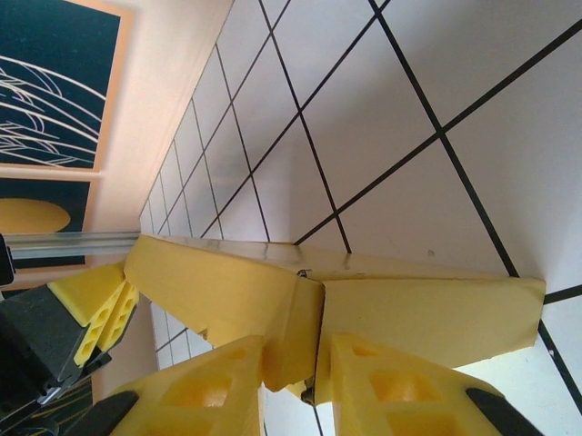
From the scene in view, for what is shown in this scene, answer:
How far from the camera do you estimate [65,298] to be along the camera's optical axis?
0.703 feet

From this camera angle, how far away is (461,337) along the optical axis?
5.06 inches

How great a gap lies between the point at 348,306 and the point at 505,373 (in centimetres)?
13.3

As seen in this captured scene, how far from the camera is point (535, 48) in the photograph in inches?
6.44

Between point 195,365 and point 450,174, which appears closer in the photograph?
point 195,365

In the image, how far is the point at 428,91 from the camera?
0.209 meters

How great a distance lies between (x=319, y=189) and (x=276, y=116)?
0.097m

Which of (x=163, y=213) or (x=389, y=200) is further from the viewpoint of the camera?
(x=163, y=213)

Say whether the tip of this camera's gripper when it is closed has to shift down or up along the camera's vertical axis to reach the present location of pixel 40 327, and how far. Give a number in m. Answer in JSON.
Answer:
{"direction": "down", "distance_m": 0.029}

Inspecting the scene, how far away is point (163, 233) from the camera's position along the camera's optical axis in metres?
0.666

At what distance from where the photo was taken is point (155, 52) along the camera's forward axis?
44.7cm

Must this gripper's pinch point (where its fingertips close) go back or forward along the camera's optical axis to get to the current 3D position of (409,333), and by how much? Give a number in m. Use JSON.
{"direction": "forward", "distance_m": 0.018}

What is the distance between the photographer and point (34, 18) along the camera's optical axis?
37.4 centimetres

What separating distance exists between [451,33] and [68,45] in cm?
41.8

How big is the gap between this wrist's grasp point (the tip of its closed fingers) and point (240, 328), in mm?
23

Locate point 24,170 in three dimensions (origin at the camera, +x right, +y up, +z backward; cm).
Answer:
(-43.6, 8.4, -58.1)

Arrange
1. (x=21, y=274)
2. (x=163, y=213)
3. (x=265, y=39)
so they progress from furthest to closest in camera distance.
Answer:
1. (x=21, y=274)
2. (x=163, y=213)
3. (x=265, y=39)

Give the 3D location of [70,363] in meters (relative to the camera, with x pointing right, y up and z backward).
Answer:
(-0.134, -0.086, -0.216)

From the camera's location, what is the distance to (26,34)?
38.7cm

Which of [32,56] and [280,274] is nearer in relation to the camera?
[280,274]

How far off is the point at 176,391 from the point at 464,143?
0.185 metres

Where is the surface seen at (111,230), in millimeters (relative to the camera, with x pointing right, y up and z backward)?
(-425, -20, -846)

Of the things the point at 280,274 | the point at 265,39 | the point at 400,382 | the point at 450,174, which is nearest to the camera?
the point at 400,382

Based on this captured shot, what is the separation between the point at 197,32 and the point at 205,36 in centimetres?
1.2

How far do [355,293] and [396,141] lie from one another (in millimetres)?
159

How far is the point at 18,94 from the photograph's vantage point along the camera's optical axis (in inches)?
17.77

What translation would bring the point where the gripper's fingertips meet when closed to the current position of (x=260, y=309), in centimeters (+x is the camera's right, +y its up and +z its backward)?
(-1.1, 1.0, -0.9)
